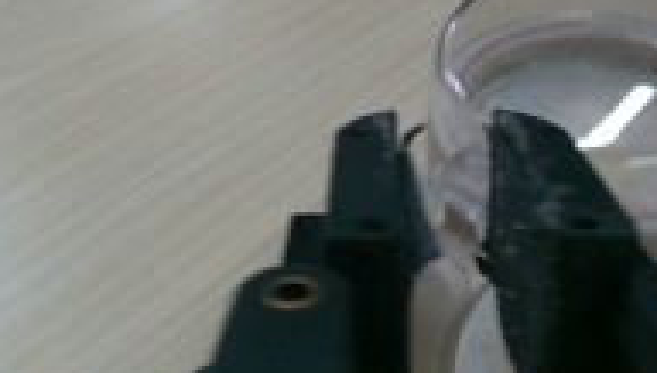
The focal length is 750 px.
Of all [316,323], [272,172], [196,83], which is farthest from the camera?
[196,83]

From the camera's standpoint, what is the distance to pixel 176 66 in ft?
1.177

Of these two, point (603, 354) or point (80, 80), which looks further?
point (80, 80)

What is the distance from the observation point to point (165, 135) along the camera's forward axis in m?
0.321

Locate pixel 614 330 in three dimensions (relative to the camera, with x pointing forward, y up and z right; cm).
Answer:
(7.7, -1.5, 3.0)

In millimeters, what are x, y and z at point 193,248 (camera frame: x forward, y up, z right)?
(272, -21, -47)

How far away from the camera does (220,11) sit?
39.3 centimetres

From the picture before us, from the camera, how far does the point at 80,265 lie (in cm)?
27.2

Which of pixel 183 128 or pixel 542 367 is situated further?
pixel 183 128

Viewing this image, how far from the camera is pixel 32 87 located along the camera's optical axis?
0.357m

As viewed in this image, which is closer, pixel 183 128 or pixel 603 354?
pixel 603 354

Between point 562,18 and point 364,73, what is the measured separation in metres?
0.161

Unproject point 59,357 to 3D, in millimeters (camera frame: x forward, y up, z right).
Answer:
(244, -53, -83)

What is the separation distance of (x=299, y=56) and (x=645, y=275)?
295 millimetres

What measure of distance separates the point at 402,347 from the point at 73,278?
208 mm

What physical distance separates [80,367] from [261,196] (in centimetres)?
8.6

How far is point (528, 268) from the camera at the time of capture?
0.280 ft

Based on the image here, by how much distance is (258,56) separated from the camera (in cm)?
35.9

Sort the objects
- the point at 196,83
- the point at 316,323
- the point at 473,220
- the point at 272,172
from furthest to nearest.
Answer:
the point at 196,83 → the point at 272,172 → the point at 473,220 → the point at 316,323

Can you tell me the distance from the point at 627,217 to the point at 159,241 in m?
0.220

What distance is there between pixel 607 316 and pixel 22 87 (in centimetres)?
33.4

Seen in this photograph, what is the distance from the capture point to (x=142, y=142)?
31.9 cm

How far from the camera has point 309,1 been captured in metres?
0.394
